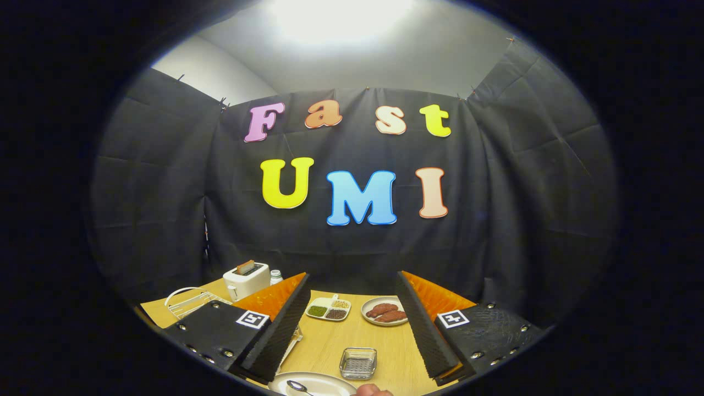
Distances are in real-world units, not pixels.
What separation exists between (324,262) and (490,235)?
0.90m

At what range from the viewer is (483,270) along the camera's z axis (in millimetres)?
765

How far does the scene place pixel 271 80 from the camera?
59.94 inches

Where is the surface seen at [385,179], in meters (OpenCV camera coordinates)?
(0.139, -0.148, 0.872)

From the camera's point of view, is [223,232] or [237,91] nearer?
[223,232]

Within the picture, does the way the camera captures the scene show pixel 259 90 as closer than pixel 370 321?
No

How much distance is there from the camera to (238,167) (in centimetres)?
88.0

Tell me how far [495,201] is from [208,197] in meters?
1.69

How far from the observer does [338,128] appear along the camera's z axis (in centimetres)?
88.5

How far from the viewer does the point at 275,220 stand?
0.87 metres

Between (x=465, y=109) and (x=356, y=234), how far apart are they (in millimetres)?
1141

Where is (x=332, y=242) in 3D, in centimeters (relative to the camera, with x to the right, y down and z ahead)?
(-12.1, 21.3, 86.6)

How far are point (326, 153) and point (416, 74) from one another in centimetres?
138.2

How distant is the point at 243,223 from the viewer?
0.87m

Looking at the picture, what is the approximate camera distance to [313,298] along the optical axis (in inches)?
25.69

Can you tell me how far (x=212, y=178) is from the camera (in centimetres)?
87.2

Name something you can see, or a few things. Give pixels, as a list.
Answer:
- plate (324,380)
- counter (341,346)

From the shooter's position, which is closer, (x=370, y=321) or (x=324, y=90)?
(x=370, y=321)
